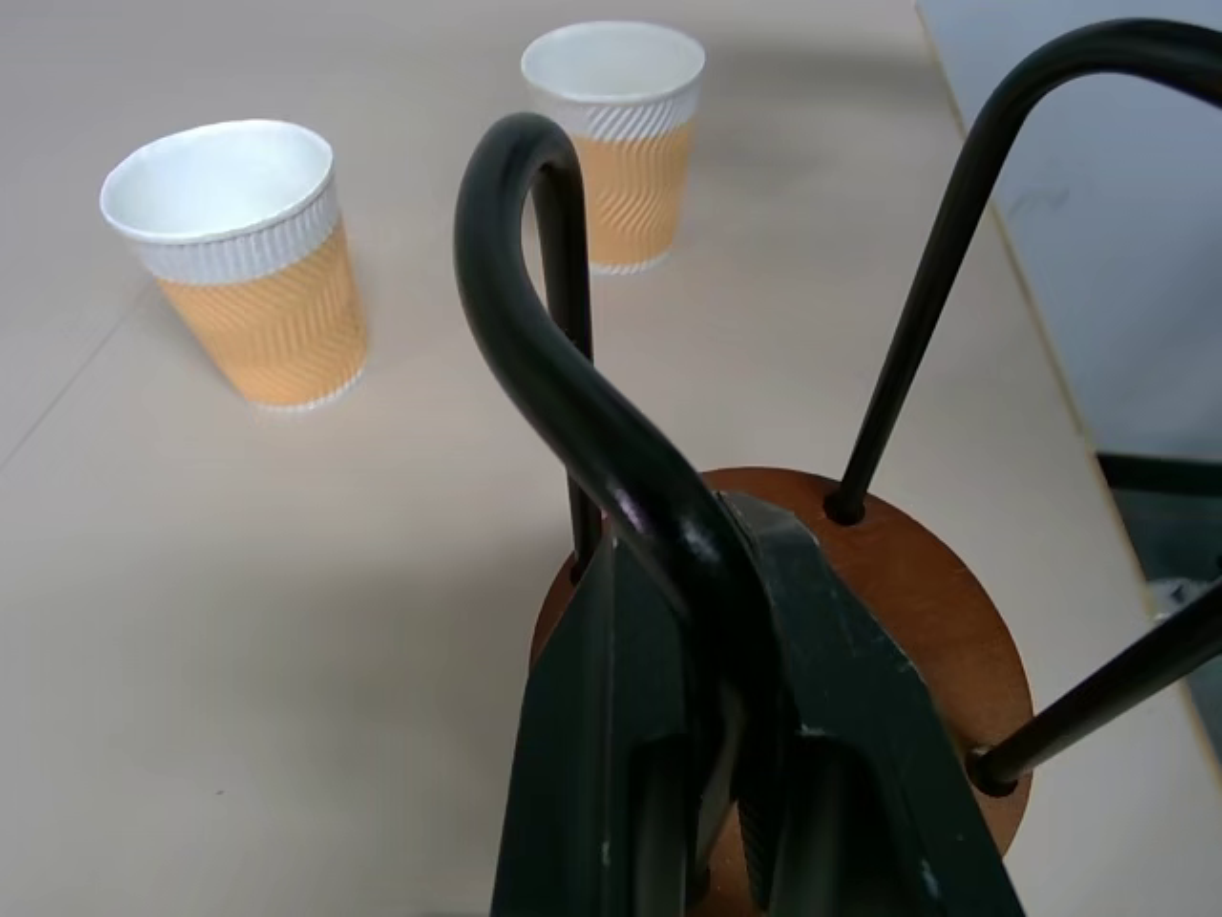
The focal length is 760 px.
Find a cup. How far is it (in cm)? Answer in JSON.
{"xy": [226, 209], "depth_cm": 27.0}
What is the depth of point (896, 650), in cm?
6.5
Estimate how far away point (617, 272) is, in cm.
33.9
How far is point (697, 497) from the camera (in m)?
0.06
